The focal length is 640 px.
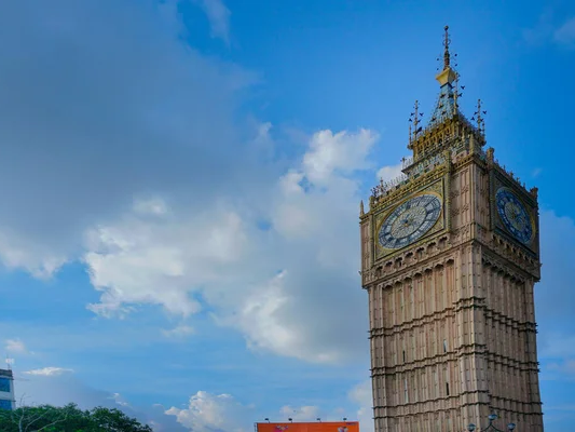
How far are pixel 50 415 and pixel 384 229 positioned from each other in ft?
152

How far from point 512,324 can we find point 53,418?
54.9 metres

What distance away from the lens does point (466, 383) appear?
62.7 m

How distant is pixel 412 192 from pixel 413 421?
86.5ft

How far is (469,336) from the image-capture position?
209 ft

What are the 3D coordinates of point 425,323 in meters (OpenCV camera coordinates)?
(15.25, 11.86, 70.32)

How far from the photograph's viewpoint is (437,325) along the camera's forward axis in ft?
226

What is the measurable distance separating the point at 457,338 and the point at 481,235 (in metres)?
11.3

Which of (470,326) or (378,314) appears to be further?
(378,314)

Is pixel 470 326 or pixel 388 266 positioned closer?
pixel 470 326

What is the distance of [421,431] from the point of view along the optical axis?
67.4 meters

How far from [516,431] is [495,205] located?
24.1m

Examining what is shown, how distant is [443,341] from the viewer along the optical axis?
67.7 m

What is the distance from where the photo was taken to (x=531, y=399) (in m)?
69.7

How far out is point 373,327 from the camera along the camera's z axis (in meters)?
75.8

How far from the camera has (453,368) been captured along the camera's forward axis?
65.5 m

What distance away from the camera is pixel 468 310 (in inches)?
2558

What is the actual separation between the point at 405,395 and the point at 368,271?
15.6 m

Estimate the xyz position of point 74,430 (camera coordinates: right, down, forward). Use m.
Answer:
(-24.58, 24.77, 73.94)

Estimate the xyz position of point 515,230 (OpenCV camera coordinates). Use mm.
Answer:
(26280, 1683, 73427)
